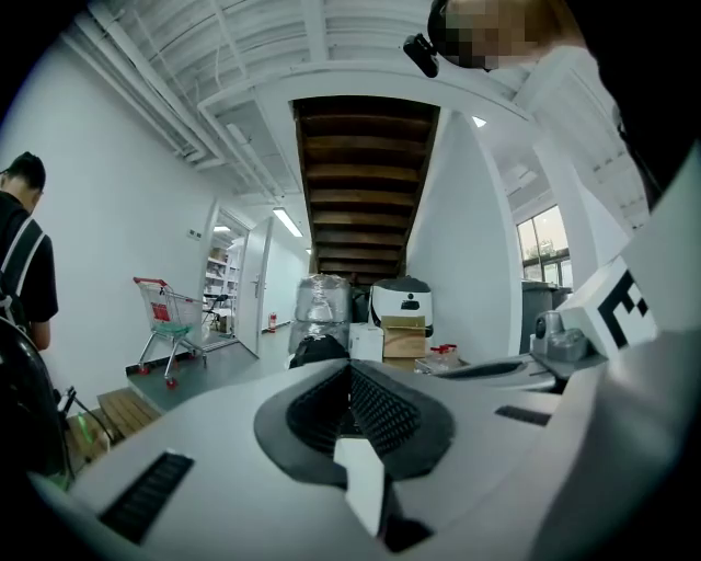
nearest pick (the spot at pixel (344,288), the spot at pixel (324,209))	the spot at pixel (344,288)
nearest pick (the spot at pixel (410,342), the spot at pixel (296,325))	the spot at pixel (410,342)
nearest pick (the spot at pixel (343,239), the spot at pixel (238,295))	the spot at pixel (343,239)
direct distance the spot at pixel (344,288)–the spot at pixel (338,186)	112 centimetres
